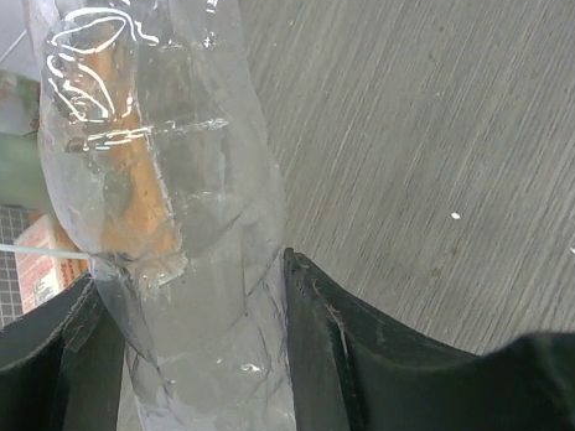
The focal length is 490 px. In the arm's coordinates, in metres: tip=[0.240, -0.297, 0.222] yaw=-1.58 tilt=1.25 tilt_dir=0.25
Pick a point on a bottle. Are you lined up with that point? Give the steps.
Bottle: at (154, 211)
Where the gripper would land if it went straight down: (410, 302)
Offset right in the picture ~ 0.025 m, ignoring height (the point only appears left of the landing spot because of the viewpoint)
Offset up in the picture ~ 0.001 m
Picture right, in the arm's axes = (cos(yaw), sin(yaw)) = (cos(-1.58), sin(-1.58)) = (-0.009, -1.000)
Picture up, in the arm's axes = (-sin(yaw), cos(yaw)) = (1.000, -0.009)
Move = offset right * picture right + offset up * picture up = 0.025 * (-0.009, -1.000) + 0.001 * (1.000, -0.009) = (0.001, -0.025) m
Target = tip + move = (0.240, -0.297) + (0.001, -0.025) = (0.241, -0.322) m
Length of the move = sqrt(0.001**2 + (-0.025)**2) = 0.025 m
Lined up (within 0.02 m)? 0.025 >= 0.02, so no
